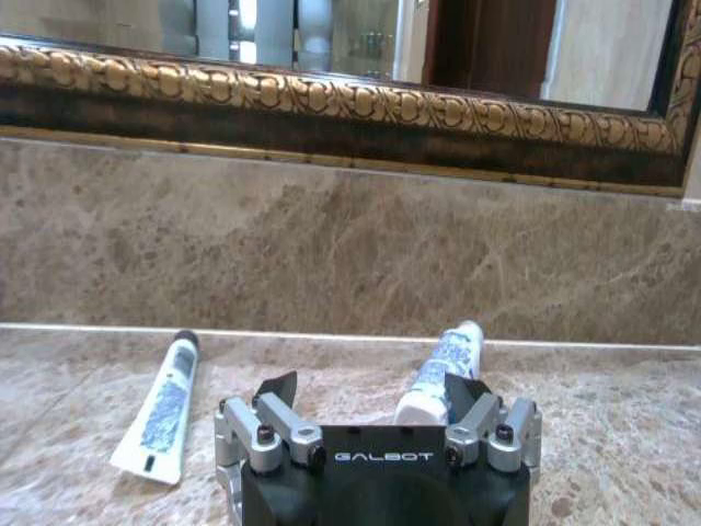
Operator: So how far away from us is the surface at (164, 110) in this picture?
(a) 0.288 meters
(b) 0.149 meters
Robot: a
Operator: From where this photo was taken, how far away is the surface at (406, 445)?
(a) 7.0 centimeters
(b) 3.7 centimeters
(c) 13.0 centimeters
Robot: c
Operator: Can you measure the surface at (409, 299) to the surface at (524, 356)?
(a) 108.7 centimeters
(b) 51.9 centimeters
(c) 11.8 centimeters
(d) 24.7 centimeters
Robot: c
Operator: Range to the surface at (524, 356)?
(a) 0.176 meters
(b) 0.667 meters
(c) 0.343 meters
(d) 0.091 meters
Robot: c
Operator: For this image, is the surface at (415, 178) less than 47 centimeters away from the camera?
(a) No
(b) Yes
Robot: b
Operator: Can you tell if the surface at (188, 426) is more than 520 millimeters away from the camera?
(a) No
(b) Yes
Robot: a
